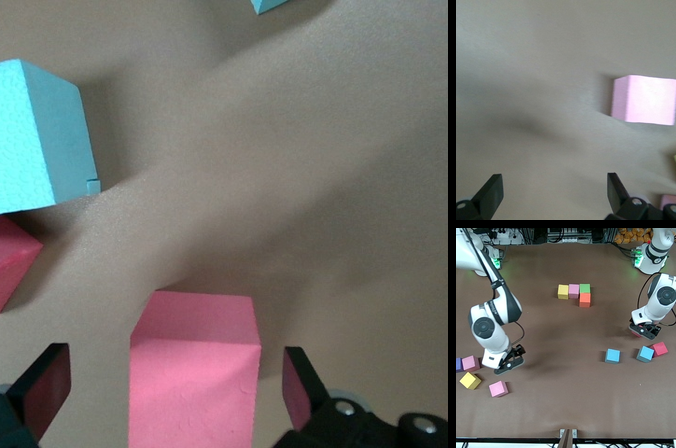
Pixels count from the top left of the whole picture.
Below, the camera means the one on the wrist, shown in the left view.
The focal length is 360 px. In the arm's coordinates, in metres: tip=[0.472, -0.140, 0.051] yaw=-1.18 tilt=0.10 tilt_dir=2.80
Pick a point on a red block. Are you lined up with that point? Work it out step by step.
Red block: at (195, 369)
Going straight down, the gripper lands at: (177, 364)
Error right in the picture ≈ 0.008 m
Error up in the picture ≈ -0.002 m
Picture right, in the arm's axes = (cos(yaw), sin(yaw)) = (cos(-1.18), sin(-1.18)) = (0.381, -0.925)
Picture up, in the arm's axes = (-sin(yaw), cos(yaw)) = (0.925, 0.381)
Move = error right × picture right + error up × picture up = 0.008 × (0.381, -0.925) + (-0.002) × (0.925, 0.381) = (0.001, -0.008) m
Goal = tip + move = (0.472, -0.140) + (0.001, -0.008) = (0.473, -0.148) m
Length of the move = √(0.001² + (-0.008)²) = 0.008 m
Lined up (within 0.02 m)? 0.008 < 0.02, so yes
